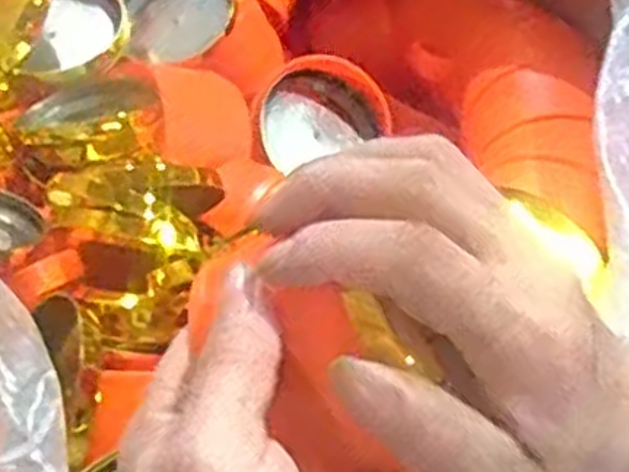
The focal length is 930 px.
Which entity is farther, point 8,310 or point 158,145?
point 158,145

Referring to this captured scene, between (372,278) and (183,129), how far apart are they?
304mm

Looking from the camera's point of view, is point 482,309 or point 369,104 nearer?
point 482,309

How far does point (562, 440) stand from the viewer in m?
0.26

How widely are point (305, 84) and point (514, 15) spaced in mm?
137

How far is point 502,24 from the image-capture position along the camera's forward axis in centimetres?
60.2

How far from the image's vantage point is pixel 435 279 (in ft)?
0.82

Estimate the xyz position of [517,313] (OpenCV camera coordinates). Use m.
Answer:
(0.054, 0.021, 0.253)

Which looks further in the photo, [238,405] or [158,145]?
[158,145]

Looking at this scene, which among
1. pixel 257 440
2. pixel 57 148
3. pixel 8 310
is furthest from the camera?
pixel 57 148

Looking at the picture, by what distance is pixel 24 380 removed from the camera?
0.34 meters

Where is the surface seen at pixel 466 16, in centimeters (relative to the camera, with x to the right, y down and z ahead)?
(9.9, -14.4, 62.7)

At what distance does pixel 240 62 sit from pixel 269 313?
366 millimetres

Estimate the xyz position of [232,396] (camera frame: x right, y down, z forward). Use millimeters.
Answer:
(-22, 42, 244)

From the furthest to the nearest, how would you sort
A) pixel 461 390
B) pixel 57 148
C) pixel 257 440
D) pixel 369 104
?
pixel 369 104 > pixel 57 148 > pixel 461 390 > pixel 257 440

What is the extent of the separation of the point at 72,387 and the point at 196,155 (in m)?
0.18

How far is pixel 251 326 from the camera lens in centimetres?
26.1

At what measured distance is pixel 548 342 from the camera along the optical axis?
25.5 cm

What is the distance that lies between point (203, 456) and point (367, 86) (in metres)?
0.40

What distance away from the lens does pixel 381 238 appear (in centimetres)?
25.1

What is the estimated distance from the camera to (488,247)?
0.27 meters

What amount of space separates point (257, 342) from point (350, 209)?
4.6cm

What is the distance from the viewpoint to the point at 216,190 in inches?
18.62
